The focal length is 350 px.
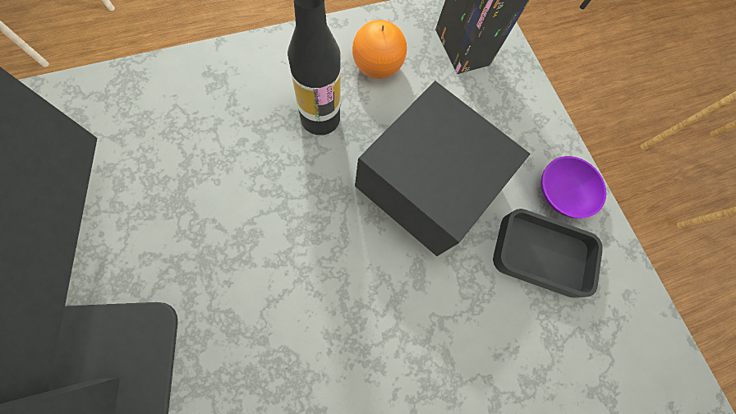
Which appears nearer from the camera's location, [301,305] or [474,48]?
[301,305]

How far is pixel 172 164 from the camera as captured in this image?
497 mm

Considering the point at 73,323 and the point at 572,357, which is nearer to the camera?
the point at 73,323

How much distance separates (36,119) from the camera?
0.333 meters

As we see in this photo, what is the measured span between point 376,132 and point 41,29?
191.4 cm

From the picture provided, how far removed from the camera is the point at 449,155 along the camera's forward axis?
426 mm

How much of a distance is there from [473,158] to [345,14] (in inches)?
14.03

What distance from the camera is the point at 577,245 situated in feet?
1.657

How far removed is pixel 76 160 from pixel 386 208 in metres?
0.358

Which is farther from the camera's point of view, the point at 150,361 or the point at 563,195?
the point at 563,195

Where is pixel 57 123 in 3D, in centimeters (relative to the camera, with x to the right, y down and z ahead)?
(-31.3, -8.4, 35.8)

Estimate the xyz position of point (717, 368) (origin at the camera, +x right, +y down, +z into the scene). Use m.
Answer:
(1.348, 0.623, 1.367)

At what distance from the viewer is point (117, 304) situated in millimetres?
431

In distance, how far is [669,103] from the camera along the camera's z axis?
1718 mm

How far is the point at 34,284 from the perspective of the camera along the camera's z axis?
1.073 feet

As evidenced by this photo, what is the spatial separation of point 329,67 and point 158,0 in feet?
5.829

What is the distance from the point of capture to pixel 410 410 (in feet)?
1.410
